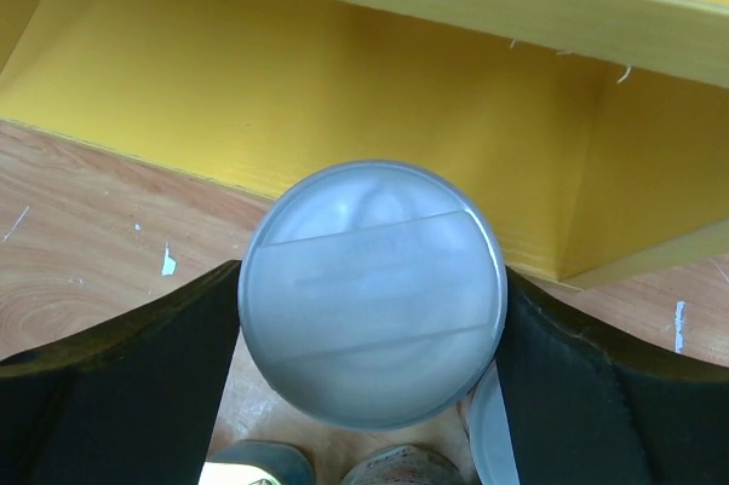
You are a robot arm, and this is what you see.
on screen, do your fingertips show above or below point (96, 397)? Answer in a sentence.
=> The fingertips appear above point (96, 397) in the image.
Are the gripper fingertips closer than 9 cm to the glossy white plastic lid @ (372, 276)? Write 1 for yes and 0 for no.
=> 1
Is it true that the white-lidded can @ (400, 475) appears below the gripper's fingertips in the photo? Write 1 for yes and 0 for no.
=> 1.
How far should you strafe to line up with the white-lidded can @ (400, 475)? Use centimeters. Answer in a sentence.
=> For the fingers to line up with the white-lidded can @ (400, 475), the hand should shift 1.2 cm right.
